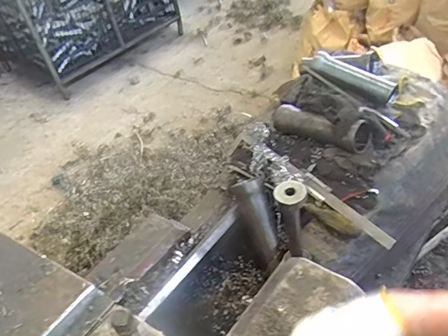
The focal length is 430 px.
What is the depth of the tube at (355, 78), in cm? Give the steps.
Edges: (303, 57), (392, 97)
Real size: about 20.2 cm
Size in pixels = sqrt((392 - 303)^2 + (97 - 57)^2) = 98 px
Distance from the camera = focal length * real size / size in pixels = 430 * 20.2 / 98 = 88.6 cm
